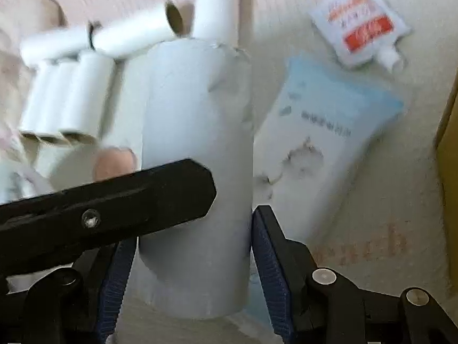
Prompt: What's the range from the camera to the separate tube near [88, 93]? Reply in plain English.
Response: Measured from the camera, the separate tube near [88, 93] is 33.0 cm away.

